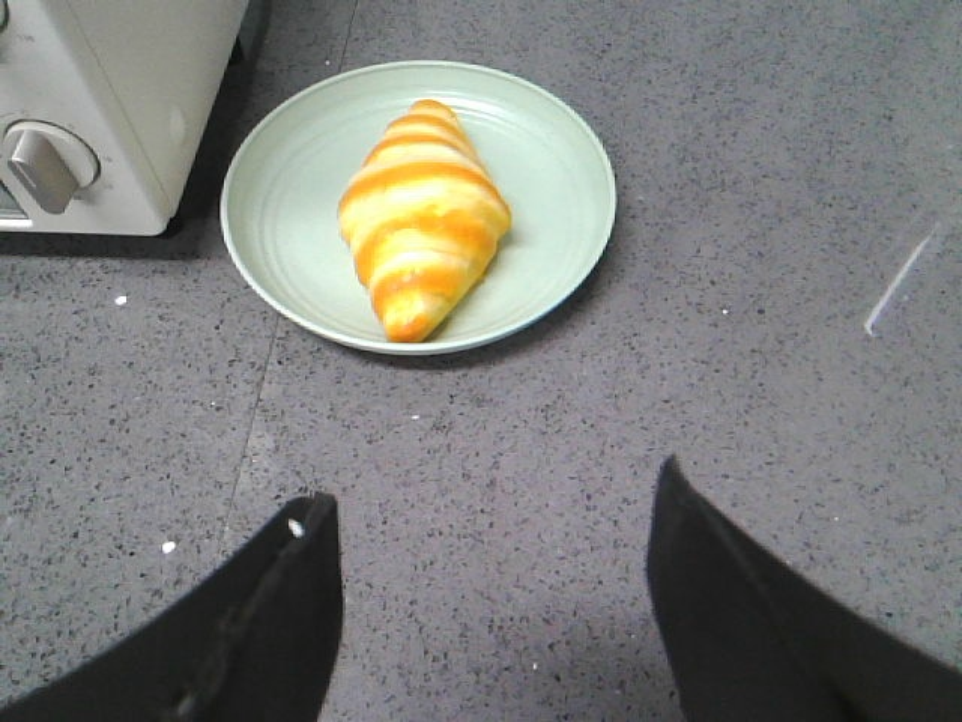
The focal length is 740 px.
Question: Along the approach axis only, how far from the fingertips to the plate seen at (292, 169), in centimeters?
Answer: Approx. 30.9cm.

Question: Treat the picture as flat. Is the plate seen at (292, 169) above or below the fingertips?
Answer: Above.

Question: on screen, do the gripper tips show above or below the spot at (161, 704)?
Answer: Above.

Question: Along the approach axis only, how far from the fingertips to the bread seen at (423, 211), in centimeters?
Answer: Approx. 23.6cm.

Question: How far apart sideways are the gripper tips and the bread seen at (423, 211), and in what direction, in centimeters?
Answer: Left 2.9cm.

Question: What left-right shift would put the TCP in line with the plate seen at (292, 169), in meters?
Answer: Left 0.105m.

